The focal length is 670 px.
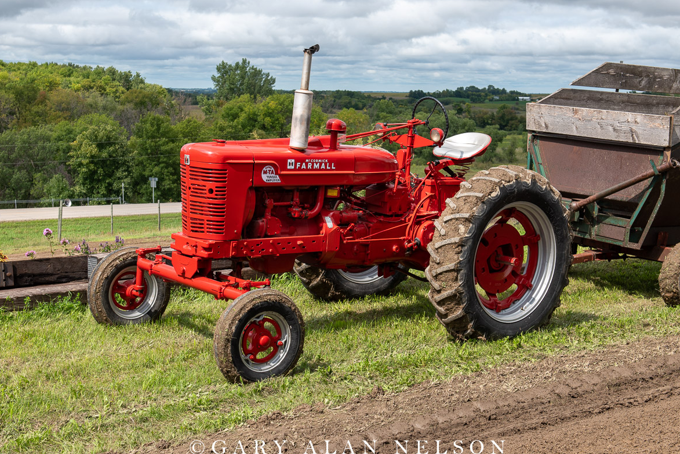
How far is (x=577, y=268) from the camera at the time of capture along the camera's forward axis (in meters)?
8.91

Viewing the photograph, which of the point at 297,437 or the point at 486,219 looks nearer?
the point at 297,437

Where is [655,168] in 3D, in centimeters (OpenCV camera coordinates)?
(304, -56, 639)

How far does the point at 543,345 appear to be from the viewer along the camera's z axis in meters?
5.53

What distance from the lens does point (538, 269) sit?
19.8 ft

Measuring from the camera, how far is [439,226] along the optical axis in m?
5.48

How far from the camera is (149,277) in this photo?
615 centimetres

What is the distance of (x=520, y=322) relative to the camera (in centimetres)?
576

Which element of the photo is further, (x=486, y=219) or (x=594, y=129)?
(x=594, y=129)

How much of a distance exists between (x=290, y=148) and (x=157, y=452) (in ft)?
8.39

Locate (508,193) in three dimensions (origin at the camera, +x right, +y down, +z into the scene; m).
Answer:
(1.42, -0.28, 5.58)

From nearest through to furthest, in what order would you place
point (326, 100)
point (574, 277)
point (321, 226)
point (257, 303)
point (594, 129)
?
point (257, 303)
point (321, 226)
point (594, 129)
point (574, 277)
point (326, 100)

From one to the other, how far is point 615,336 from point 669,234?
6.15ft

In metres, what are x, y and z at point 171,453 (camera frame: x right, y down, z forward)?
(-0.93, 1.25, 3.74)

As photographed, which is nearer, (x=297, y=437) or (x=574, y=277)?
(x=297, y=437)

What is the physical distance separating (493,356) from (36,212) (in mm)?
44099

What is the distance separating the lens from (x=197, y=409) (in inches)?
170

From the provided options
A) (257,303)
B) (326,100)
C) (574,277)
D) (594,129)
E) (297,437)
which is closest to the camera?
(297,437)

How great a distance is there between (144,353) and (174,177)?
52565mm

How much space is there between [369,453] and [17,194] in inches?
2367

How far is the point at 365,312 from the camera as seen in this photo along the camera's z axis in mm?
6705

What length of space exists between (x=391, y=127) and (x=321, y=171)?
1195 millimetres

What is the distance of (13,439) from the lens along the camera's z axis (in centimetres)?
387
